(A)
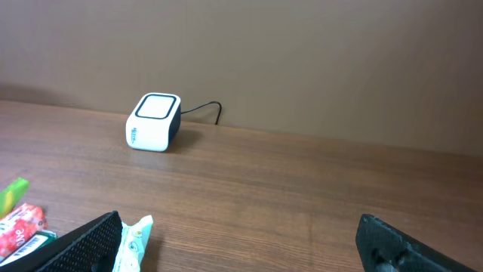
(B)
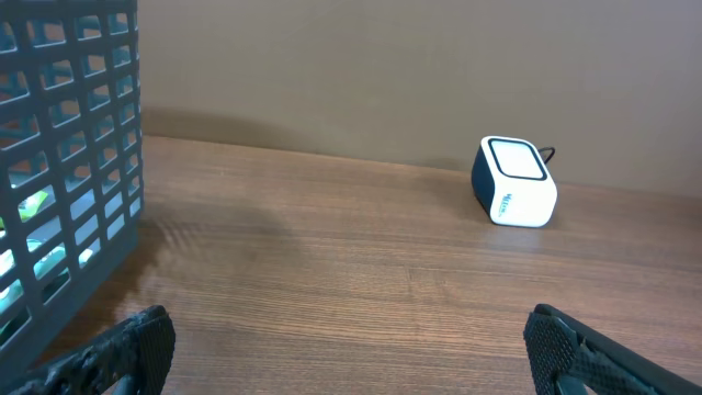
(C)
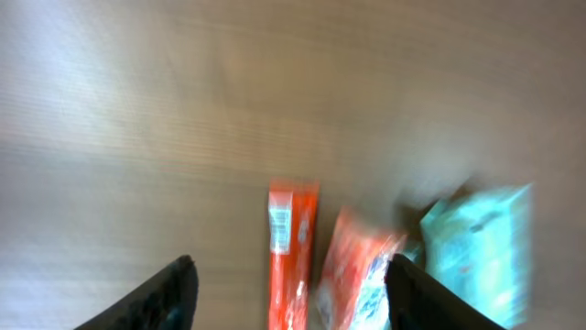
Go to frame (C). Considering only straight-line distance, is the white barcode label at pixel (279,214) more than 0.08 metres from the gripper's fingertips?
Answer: Yes
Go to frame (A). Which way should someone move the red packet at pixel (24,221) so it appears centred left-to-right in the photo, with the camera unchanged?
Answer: Right
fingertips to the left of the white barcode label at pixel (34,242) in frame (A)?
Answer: No
